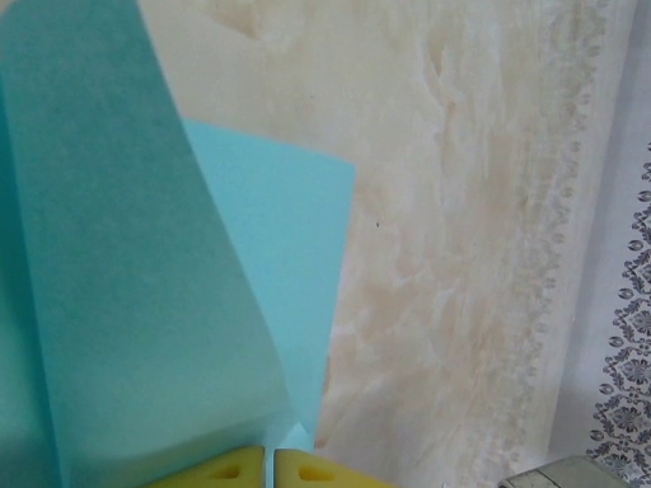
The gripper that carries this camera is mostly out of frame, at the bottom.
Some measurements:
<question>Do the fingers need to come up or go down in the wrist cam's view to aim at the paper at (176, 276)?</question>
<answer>Up</answer>
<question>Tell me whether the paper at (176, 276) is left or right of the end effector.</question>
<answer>Left</answer>
